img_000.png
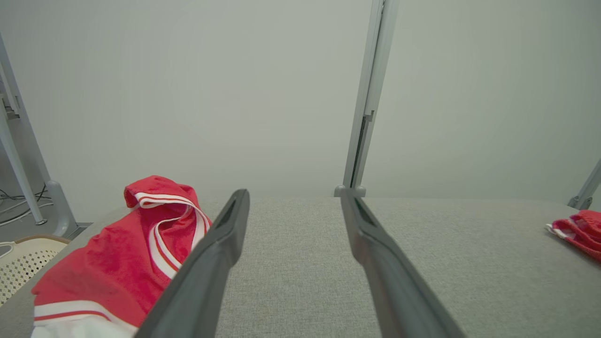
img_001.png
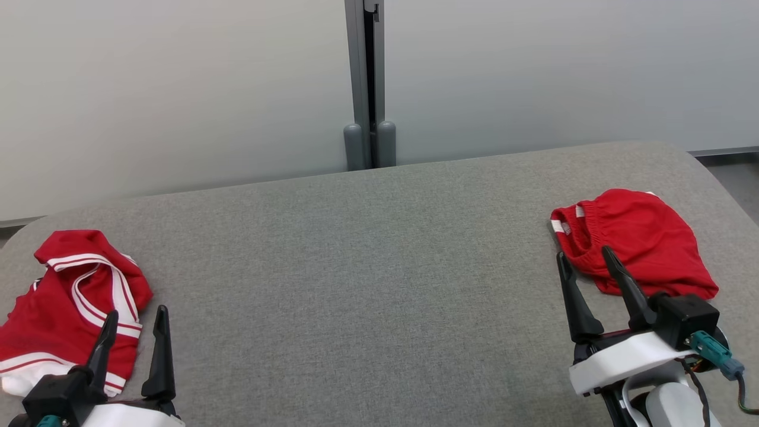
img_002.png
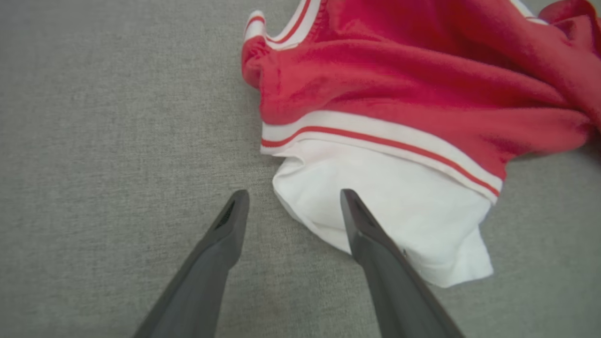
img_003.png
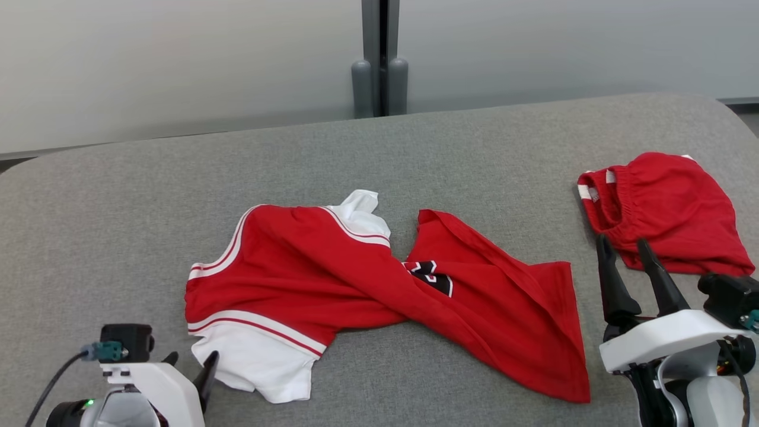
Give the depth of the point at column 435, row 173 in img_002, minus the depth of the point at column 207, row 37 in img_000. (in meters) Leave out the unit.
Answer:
-0.445
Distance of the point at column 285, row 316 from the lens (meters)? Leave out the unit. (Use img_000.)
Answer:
0.224
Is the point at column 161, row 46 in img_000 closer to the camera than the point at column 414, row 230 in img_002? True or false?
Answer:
false
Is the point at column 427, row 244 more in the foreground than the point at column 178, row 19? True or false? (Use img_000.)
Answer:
true
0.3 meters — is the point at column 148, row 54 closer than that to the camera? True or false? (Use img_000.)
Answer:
false
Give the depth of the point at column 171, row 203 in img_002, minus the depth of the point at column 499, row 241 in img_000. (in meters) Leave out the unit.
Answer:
-0.241
